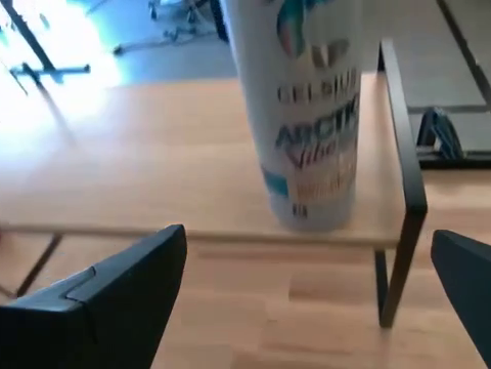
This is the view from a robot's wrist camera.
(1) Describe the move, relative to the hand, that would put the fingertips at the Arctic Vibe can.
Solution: 0.3 in left, 2.5 in up and 1.5 in forward
